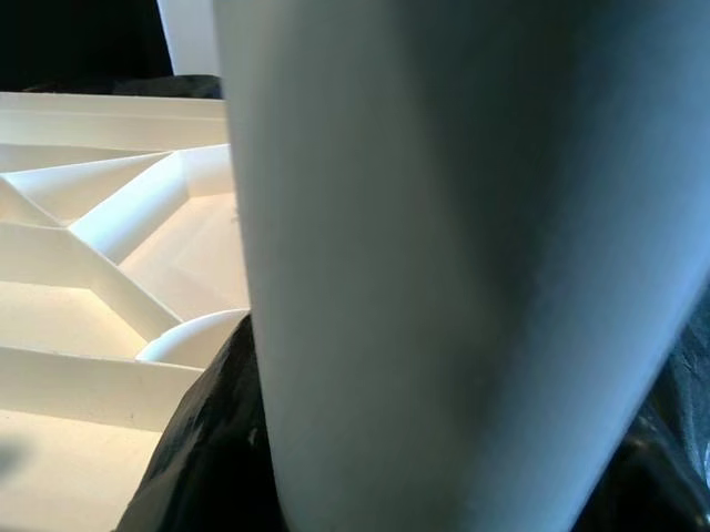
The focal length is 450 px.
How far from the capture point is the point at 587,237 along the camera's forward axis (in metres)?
0.04

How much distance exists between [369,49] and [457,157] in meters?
0.01

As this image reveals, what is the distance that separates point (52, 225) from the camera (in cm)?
18.3

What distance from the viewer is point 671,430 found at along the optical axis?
6.1cm

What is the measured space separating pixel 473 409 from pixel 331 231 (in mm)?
27

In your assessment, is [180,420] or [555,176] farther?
[180,420]

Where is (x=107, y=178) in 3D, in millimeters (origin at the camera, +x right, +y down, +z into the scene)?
(-125, -42, 224)

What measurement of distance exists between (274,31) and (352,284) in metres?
0.03

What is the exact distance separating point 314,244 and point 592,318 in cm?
3.2

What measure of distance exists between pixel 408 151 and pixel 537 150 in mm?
12

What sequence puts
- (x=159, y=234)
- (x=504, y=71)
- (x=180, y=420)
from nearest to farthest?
(x=504, y=71)
(x=180, y=420)
(x=159, y=234)

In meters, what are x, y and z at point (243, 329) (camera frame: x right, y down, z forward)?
(-0.019, 0.012, 0.076)

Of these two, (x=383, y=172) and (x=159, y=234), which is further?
(x=159, y=234)

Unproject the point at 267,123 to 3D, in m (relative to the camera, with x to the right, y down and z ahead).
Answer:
(-0.009, -0.015, 0.048)

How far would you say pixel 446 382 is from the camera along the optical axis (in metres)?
0.05

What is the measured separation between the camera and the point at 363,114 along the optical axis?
4.4cm

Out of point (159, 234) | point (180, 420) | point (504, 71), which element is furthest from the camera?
point (159, 234)

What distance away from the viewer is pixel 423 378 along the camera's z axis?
53mm

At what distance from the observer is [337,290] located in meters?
0.05

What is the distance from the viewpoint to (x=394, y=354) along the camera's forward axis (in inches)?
2.07

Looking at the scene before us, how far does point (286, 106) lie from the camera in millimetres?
47

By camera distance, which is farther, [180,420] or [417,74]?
[180,420]

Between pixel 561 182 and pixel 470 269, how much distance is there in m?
0.01
